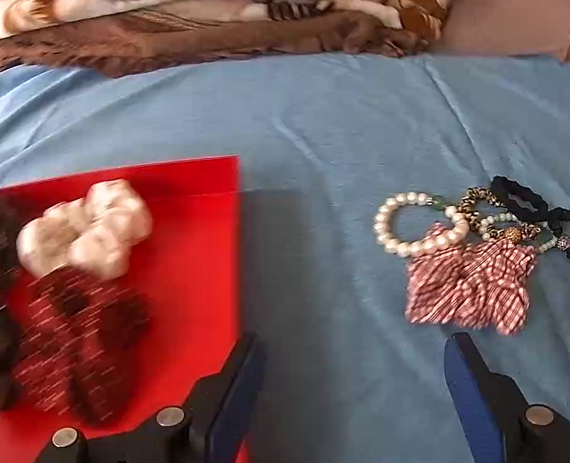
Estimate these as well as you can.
(1) Which has the larger depth value, the dark red dotted scrunchie near 72,340 or the white scrunchie near 89,234?
Solution: white scrunchie
(2) Is the red tray near 197,259 or is the red checked scrunchie near 468,288 the farther one from the camera?
Solution: red tray
(3) Which sits closer to the camera, the surface at 373,223 or the surface at 525,109, in this frame?
Solution: surface at 373,223
